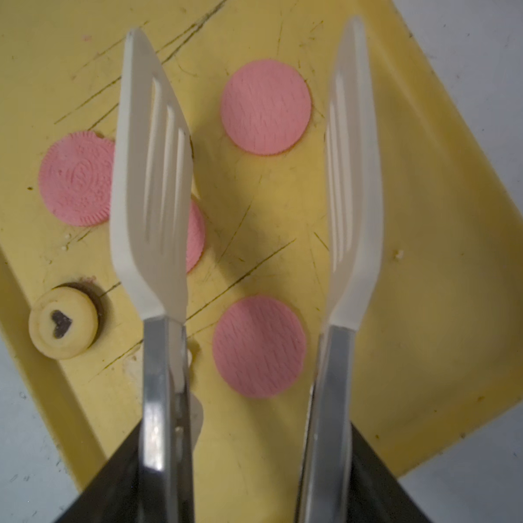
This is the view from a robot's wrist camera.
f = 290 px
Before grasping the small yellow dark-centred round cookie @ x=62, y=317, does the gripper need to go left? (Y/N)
Y
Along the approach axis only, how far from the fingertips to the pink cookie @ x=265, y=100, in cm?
That'd be 9.4 cm.
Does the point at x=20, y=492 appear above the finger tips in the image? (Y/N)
N.
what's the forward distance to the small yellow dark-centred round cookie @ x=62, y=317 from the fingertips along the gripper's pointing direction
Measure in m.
0.045 m in the pointing direction.
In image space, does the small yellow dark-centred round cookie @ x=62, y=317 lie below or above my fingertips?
The small yellow dark-centred round cookie @ x=62, y=317 appears above the fingertips in the image.
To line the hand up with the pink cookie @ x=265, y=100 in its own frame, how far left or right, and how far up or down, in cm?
It's 0.9 cm right and 9.0 cm up.
